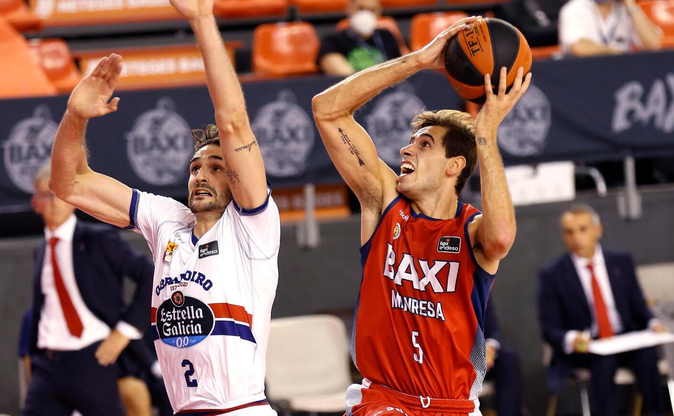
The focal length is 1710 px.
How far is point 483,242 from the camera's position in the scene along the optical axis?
7.50m

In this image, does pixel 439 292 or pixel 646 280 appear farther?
pixel 646 280

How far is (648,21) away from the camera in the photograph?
17391 mm

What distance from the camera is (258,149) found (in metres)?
6.87

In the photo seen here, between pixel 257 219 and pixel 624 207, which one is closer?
pixel 257 219

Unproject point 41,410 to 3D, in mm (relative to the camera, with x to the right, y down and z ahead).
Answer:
(-1989, 1367, 11539)

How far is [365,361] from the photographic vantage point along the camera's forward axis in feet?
26.1

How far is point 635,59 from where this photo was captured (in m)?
15.3

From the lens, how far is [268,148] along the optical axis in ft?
47.8

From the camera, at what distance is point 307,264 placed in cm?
1580

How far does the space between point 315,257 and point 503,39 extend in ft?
27.1

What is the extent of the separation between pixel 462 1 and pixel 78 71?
4.91 metres

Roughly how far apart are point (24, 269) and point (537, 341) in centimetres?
482

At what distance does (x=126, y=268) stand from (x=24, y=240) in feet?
11.5

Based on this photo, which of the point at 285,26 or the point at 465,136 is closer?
the point at 465,136

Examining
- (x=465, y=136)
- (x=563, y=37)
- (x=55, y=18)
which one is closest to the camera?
(x=465, y=136)

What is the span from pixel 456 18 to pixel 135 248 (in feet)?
19.5

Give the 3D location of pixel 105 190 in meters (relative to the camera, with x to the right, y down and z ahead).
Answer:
(-1.04, -0.08, 7.68)

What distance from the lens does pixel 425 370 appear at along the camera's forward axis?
302 inches

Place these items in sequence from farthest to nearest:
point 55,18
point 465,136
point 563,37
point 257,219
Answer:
point 55,18
point 563,37
point 465,136
point 257,219

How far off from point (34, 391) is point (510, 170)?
732 cm

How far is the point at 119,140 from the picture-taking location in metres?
14.3

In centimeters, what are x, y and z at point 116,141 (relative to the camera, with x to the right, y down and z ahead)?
(-184, -56, 1428)
